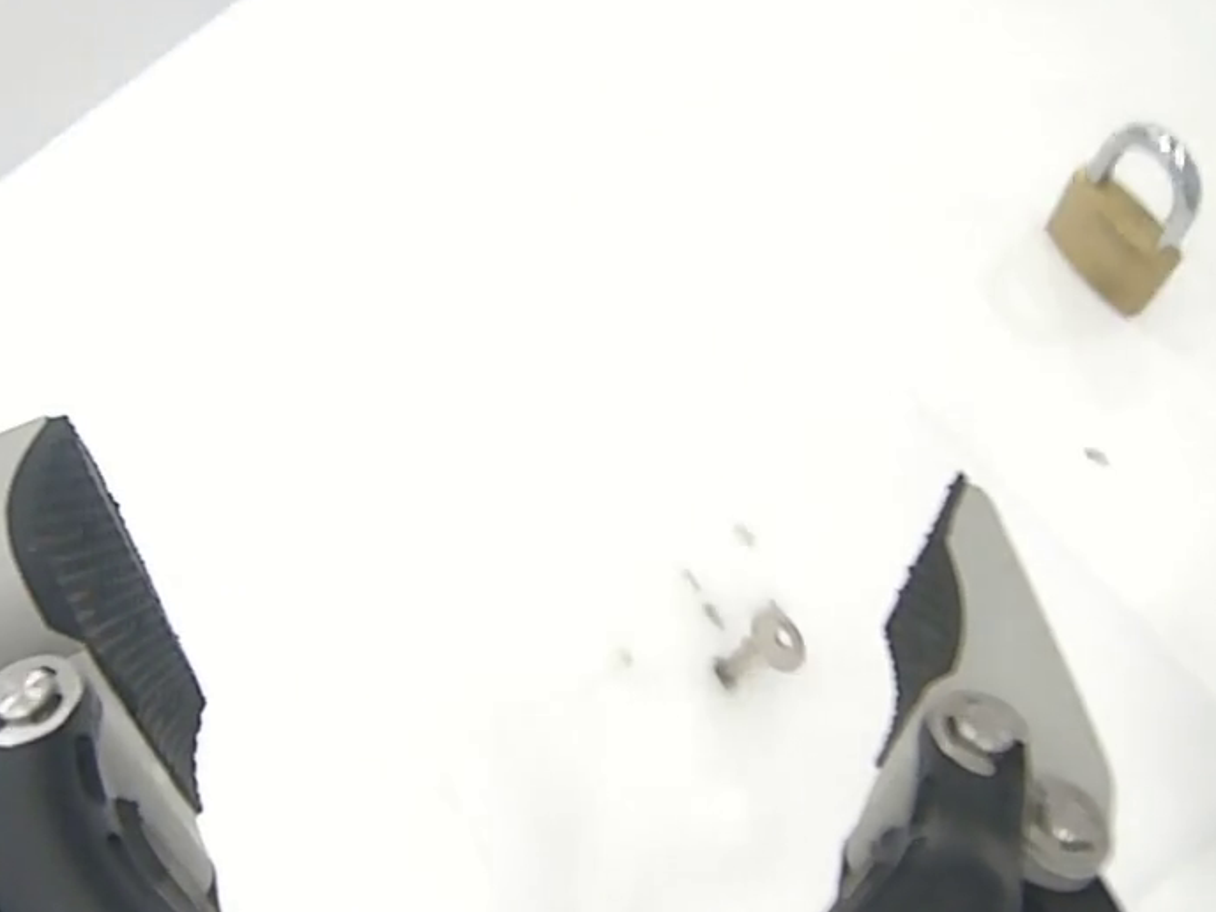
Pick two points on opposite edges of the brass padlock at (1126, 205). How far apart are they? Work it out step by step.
Real size ≈ 4.2 cm
Edge pixels: (1085, 166), (1181, 257)
Apparent size = √((1181 − 1085)² + (257 − 166)²) = 132 px
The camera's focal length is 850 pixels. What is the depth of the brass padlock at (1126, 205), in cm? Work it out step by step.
Depth = focal length × real size ÷ apparent size = 850 × 4.2 ÷ 132 = 27.0 cm
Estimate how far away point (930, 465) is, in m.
0.282
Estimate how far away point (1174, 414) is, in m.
0.271
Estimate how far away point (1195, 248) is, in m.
0.291
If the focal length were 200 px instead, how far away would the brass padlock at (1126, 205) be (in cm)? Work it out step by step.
Depth = focal length × real size ÷ apparent size = 200 × 4.2 ÷ 132 = 6.4 cm
